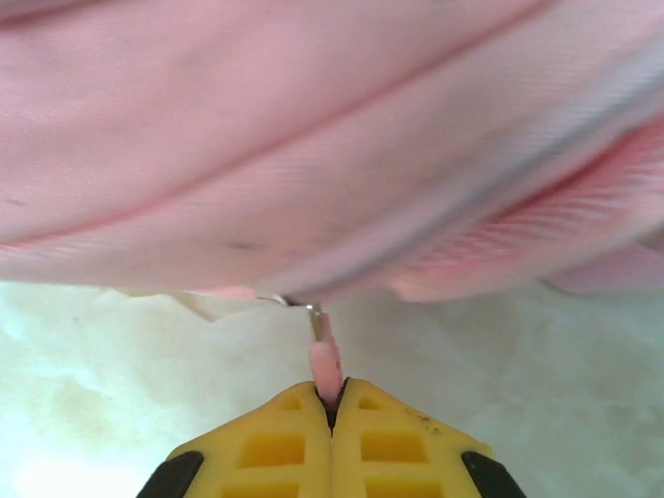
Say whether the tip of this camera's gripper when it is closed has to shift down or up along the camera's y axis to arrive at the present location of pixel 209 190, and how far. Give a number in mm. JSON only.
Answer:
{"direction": "up", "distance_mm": 52}

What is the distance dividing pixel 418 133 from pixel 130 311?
10.1 cm

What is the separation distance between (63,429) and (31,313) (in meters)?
0.04

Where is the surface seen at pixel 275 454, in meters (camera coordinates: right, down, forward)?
(-0.010, 0.035, 0.071)

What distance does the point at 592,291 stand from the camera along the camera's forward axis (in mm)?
134

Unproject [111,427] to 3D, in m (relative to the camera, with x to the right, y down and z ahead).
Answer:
(-0.066, 0.052, 0.121)

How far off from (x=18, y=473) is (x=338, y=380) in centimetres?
10.4

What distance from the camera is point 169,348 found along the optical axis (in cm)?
12.6

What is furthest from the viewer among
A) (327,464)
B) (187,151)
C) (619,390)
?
(619,390)

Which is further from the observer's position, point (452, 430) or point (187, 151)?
point (187, 151)

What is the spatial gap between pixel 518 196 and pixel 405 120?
3.5 centimetres

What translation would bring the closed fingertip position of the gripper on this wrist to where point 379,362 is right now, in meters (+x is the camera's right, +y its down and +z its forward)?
(0.014, -0.001, 0.034)

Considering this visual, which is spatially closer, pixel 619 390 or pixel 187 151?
pixel 187 151

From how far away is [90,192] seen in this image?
0.354 ft

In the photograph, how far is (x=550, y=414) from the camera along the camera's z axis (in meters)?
0.13

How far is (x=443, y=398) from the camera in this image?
12.6 cm

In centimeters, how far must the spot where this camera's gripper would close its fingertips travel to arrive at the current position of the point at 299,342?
3.7

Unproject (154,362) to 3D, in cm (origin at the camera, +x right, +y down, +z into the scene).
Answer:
(-5.5, 3.4, 12.5)

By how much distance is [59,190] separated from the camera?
0.11 metres

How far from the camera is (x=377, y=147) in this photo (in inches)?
4.12

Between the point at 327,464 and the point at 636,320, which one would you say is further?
the point at 636,320

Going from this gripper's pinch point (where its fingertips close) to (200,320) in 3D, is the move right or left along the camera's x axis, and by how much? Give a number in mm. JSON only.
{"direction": "left", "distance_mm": 42}

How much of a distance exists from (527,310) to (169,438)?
119mm

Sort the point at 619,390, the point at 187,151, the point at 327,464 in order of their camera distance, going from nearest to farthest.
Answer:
the point at 327,464, the point at 187,151, the point at 619,390

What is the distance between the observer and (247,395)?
124mm

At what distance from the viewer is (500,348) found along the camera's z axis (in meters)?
0.13
